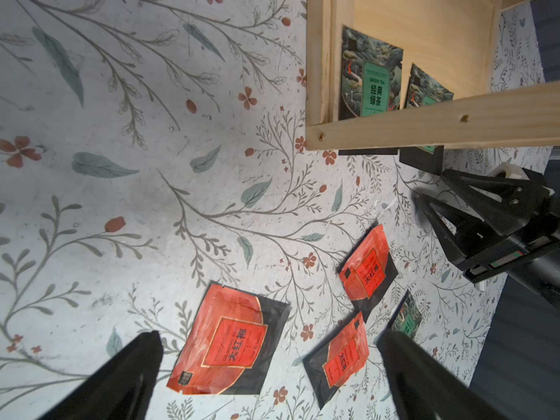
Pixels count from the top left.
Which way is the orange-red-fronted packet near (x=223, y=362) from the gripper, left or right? Left
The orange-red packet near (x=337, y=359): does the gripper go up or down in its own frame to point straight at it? Down
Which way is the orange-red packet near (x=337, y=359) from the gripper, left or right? Right
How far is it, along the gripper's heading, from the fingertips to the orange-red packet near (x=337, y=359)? Approximately 10.3 cm
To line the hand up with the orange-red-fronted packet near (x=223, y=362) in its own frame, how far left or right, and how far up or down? Left: 3.7 cm; down: 10.5 cm
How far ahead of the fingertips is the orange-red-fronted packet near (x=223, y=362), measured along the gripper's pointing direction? Approximately 5.8 cm
